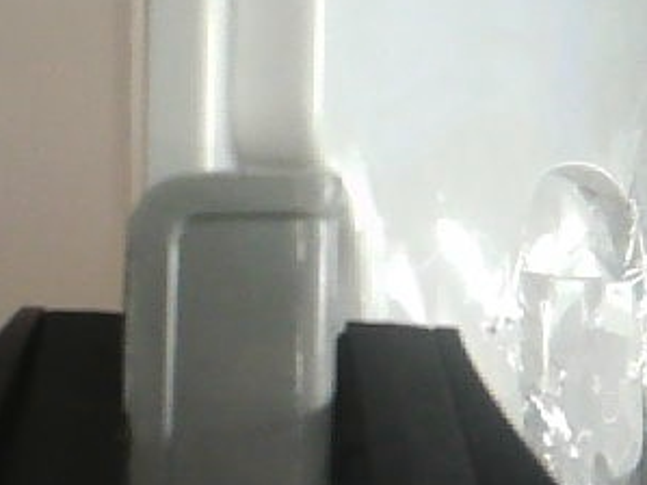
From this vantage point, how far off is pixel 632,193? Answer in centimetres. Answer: 24.9 cm
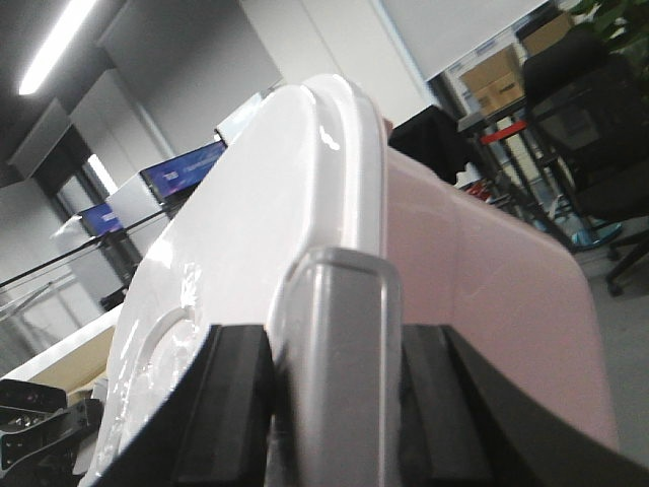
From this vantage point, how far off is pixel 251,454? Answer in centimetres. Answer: 7.3 cm
